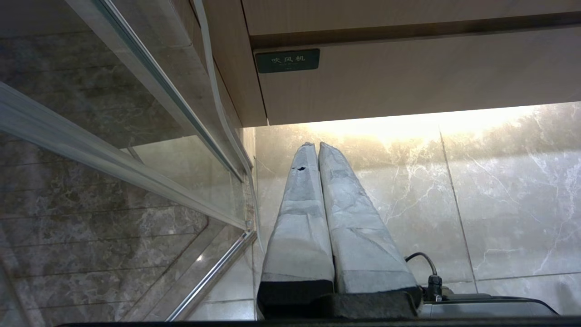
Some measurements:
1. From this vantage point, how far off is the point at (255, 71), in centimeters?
48.3
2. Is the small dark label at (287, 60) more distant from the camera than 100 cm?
no
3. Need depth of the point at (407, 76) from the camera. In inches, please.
21.2
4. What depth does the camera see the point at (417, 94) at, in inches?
24.0
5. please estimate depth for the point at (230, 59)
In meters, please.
0.447
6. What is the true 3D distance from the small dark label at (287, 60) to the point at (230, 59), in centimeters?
8.8
